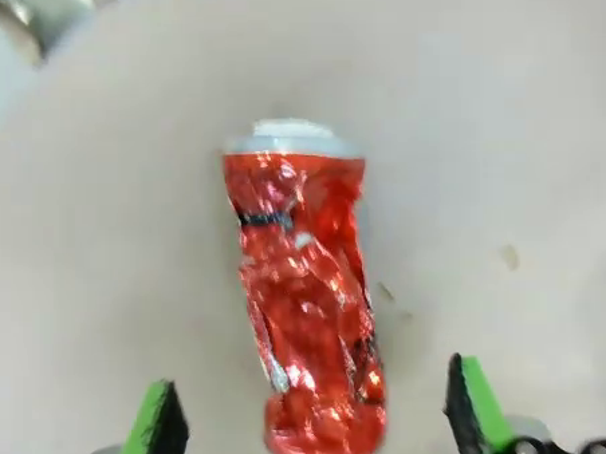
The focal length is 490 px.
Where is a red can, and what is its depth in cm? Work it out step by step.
Location: (303, 303)
Edge pixels: (247, 300), (364, 288)
Apparent size = sqrt((364 - 247)^2 + (300 - 288)^2) = 118 px
True size ≈ 4.3 cm
Depth = focal length * true size / apparent size = 490 * 4.3 / 118 = 17.9 cm
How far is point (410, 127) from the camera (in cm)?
19.5
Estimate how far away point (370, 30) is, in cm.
18.7
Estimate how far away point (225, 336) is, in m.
0.216
